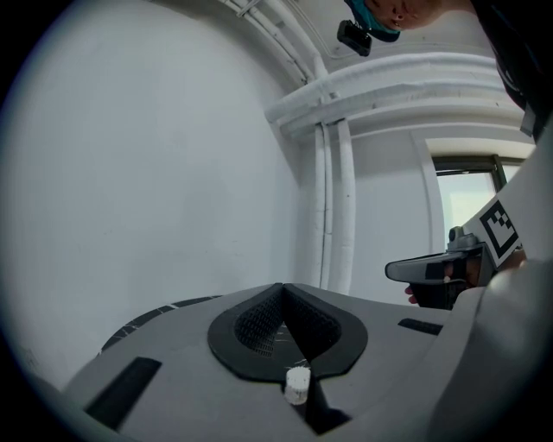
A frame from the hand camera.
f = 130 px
Need depth of point column 240, row 166 from the camera.
(A) 996 mm (B) 694 mm (C) 484 mm
(B)
Need depth of point column 245, row 273 from the camera.
(A) 712 mm (B) 1775 mm (C) 2801 mm (D) 1124 mm
(A)
Need depth of point column 383, row 206 from the camera.
(A) 1224 mm (B) 723 mm (C) 2071 mm (D) 427 mm
(B)
